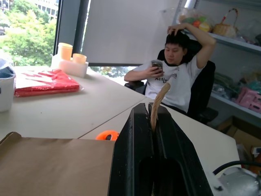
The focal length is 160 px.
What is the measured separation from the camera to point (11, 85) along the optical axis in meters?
0.350

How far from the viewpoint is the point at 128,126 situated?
0.235 feet

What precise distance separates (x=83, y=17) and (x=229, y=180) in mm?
1024

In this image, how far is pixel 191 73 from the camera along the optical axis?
3.807 feet

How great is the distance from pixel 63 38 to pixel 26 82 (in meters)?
0.658

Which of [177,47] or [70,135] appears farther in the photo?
[177,47]

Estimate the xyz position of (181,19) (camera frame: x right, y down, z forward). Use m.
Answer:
(0.489, -0.751, 1.516)

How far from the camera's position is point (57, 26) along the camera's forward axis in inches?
39.66

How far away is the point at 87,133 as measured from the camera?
39.1 cm

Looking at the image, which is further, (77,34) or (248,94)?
(248,94)

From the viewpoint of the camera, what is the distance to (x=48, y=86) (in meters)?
0.491

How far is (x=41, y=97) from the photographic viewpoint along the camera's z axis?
0.469 metres

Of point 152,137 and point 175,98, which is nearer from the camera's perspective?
point 152,137

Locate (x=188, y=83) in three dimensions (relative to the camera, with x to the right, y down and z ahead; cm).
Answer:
(41.8, -11.1, 115.8)

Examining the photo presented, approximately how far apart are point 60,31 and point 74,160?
0.978 meters

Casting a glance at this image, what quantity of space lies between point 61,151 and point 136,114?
248 millimetres

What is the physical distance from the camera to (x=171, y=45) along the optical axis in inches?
46.35
